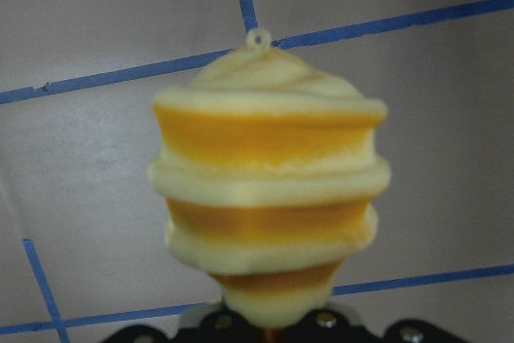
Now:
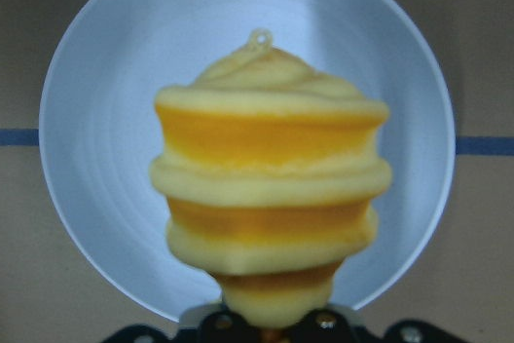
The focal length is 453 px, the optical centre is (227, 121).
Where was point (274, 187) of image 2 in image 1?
moved
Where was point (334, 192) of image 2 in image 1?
moved
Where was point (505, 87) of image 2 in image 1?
[130, 35]
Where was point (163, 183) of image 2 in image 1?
moved
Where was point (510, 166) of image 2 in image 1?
[152, 82]
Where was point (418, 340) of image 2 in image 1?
on the gripper
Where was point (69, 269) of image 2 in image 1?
out of view
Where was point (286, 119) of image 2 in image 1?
moved
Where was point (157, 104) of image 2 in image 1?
moved
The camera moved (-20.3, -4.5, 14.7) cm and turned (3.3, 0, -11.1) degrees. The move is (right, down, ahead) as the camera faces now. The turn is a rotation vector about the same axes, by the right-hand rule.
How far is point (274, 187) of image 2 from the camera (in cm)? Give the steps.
Match in image 1: it moved, so can't triangulate
Depth by eye ≈ 10.0 cm
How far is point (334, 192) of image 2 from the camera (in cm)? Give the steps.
Match in image 1: it moved, so can't triangulate
Depth by eye ≈ 10.2 cm
